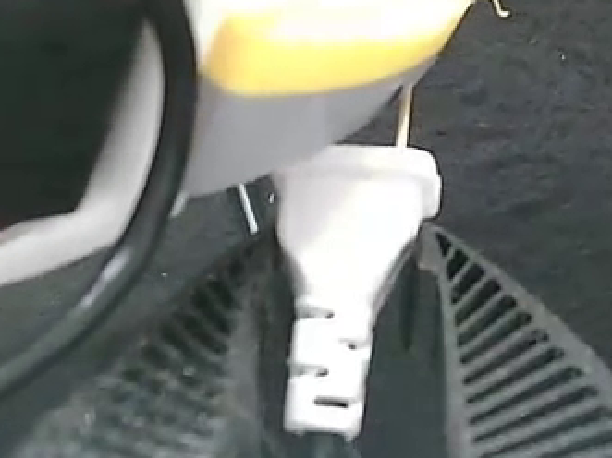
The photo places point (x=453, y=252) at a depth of 11.6 cm.
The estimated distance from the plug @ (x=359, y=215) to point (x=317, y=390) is 2.4 cm.
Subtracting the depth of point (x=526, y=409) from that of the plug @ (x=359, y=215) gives 2.8 cm.
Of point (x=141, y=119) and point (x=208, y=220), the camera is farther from point (x=208, y=220).
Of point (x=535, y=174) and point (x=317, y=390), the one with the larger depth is point (x=535, y=174).
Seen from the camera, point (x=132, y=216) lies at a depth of 9.6 cm.
